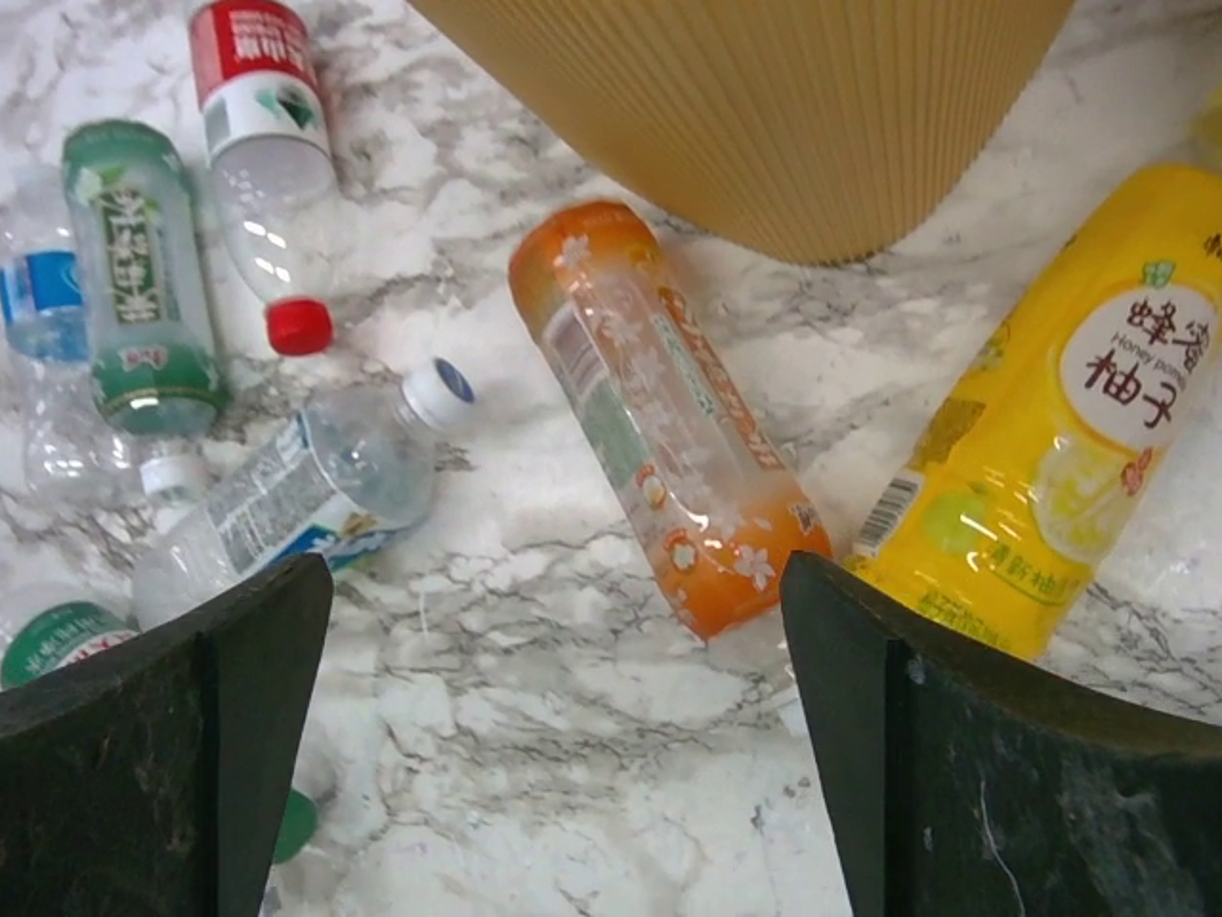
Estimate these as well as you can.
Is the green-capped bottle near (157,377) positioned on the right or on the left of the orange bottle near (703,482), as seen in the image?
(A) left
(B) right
A
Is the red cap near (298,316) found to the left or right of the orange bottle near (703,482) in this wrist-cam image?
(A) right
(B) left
B
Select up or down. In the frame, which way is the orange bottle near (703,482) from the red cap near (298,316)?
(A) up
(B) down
B
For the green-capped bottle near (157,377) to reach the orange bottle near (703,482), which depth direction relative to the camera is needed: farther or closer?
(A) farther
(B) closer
B
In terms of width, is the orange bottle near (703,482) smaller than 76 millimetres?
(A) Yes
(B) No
A
